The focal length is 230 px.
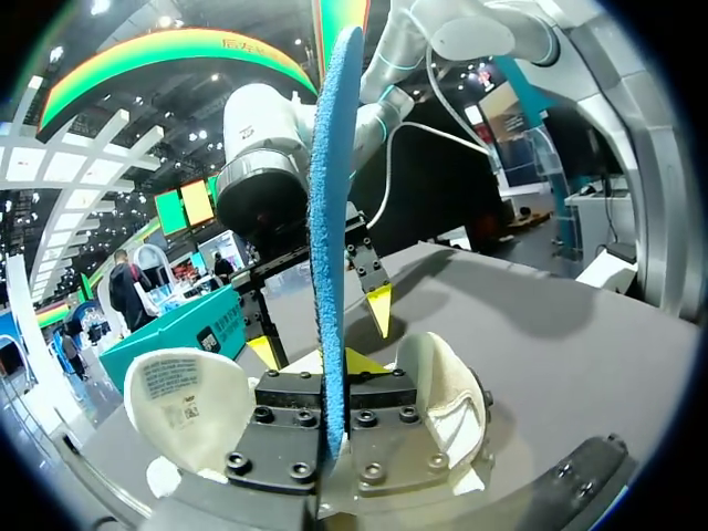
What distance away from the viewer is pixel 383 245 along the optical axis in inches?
86.62

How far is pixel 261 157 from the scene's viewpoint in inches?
5.63

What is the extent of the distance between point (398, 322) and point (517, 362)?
21.5cm

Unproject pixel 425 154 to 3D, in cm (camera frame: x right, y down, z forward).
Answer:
(78.1, -105.4, 199.3)

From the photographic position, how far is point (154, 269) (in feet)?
14.700

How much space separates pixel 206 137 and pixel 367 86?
684.2 centimetres

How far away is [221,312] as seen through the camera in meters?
0.469

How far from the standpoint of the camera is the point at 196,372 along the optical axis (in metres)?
0.095

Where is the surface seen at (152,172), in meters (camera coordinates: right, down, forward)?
(-5.747, -2.741, 4.837)

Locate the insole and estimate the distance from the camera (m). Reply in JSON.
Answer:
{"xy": [331, 210], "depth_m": 0.071}

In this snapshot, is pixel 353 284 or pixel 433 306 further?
pixel 353 284

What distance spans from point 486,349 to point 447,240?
2.933m

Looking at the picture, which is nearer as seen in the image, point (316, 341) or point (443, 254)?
point (316, 341)

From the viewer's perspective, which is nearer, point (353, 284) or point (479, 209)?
point (353, 284)

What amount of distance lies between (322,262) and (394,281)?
525 mm

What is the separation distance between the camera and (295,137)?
8.81 inches

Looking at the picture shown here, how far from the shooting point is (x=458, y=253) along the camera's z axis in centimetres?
57.5

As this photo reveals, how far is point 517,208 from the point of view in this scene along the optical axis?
3.189m

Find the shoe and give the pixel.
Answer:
[449, 398]
